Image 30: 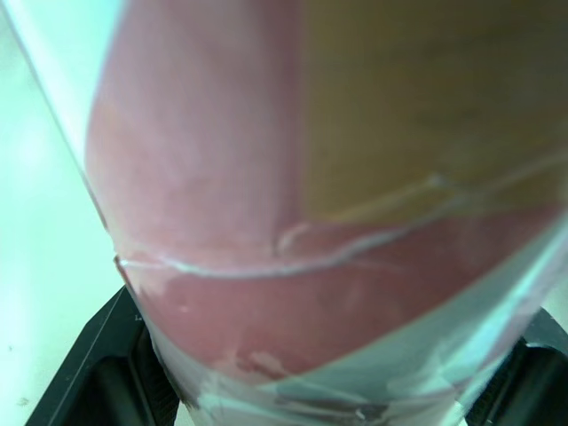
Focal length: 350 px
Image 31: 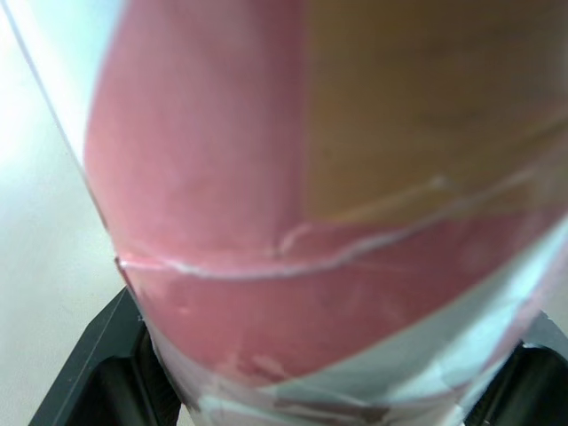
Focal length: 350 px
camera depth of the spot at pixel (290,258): 11.4 centimetres
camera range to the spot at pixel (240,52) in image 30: 6.6 centimetres
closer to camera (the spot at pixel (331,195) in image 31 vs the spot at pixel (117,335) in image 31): The spot at pixel (117,335) in image 31
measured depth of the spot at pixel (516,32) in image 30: 7.5 centimetres
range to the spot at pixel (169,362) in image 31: 7.1 centimetres
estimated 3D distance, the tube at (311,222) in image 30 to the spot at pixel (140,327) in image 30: 3.7 centimetres
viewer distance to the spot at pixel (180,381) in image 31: 7.2 centimetres
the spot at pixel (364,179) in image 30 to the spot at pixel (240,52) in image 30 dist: 3.4 centimetres
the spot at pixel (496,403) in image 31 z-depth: 6.8 centimetres
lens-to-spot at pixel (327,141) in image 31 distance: 12.3 centimetres
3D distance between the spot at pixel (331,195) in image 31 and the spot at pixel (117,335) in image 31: 8.0 centimetres
